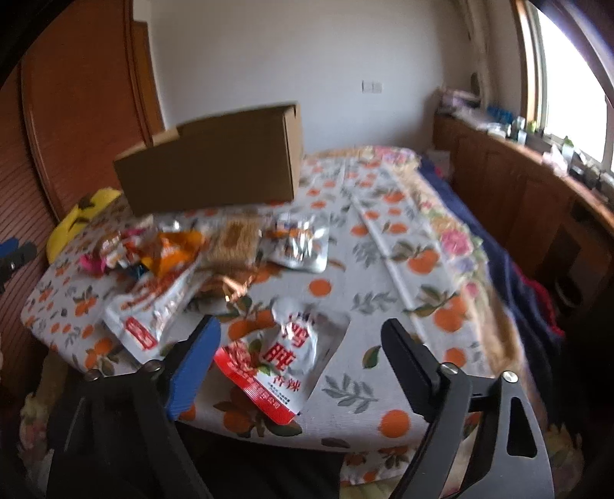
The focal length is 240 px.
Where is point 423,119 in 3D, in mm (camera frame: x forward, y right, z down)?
(1664, 1111, -1213)

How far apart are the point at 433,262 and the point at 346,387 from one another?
152mm

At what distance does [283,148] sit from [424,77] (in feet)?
6.881

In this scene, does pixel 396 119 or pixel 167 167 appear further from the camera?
pixel 396 119

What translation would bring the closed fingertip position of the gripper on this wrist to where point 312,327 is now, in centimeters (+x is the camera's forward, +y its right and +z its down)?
(3.3, 0.7, 1.5)

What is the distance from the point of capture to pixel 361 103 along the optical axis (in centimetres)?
166.9

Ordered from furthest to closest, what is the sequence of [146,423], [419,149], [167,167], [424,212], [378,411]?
1. [419,149]
2. [424,212]
3. [167,167]
4. [378,411]
5. [146,423]

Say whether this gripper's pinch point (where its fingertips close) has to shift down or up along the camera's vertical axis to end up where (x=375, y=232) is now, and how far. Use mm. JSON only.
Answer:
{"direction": "up", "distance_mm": 61}

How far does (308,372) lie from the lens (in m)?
0.145

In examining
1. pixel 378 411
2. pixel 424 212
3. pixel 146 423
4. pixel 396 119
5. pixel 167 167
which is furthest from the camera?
pixel 396 119

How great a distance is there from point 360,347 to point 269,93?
6.861 ft

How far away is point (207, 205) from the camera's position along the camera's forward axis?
0.339 meters

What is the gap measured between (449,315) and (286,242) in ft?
0.548

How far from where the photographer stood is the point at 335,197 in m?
0.329

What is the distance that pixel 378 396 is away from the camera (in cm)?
12.6

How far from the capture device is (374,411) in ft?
0.389

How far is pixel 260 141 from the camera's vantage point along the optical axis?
0.269 metres

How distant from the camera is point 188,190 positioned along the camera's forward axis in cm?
31.9

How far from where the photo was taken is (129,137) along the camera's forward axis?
2.839ft

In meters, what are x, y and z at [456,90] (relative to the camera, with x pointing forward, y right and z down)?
(1.394, 1.419, -1.490)

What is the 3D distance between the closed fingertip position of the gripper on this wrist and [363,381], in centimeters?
6.3

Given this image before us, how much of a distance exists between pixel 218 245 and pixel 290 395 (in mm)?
157

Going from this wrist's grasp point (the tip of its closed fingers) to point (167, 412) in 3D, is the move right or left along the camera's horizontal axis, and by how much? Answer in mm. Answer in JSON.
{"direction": "left", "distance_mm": 40}

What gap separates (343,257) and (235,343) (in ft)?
0.434

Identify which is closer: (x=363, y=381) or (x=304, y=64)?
(x=363, y=381)

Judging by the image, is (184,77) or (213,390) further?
(184,77)

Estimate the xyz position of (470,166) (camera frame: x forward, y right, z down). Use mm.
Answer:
(1249, 1185, -613)
